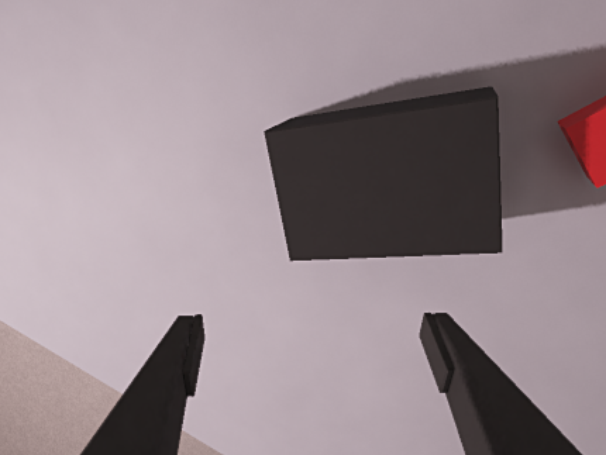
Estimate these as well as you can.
Of the box at pixel column 391, row 179 and the surface at column 31, row 257, which sits deeper in the scene?
A) the box at pixel column 391, row 179
B) the surface at column 31, row 257
-> B) the surface at column 31, row 257
Give me the depth of the surface at column 169, row 154.
A) 14.4 centimeters
B) 27.1 centimeters
-> B) 27.1 centimeters
Given the surface at column 467, row 182 and the surface at column 112, row 135, return the one closer to the camera.
A) the surface at column 467, row 182
B) the surface at column 112, row 135
-> A) the surface at column 467, row 182
How far would I have to move to get from the box at pixel column 391, row 179 to the surface at column 112, row 135 in a straight line?
A) 9.7 centimeters
B) 17.6 centimeters
-> B) 17.6 centimeters
Is the surface at column 460, row 82 at less than 27 centimeters from the camera?
A) No
B) Yes
-> B) Yes
camera to the surface at column 192, row 66 distance pls
A) 38.2 centimeters
B) 16.0 centimeters
C) 24.7 centimeters
D) 10.3 centimeters
-> C) 24.7 centimeters
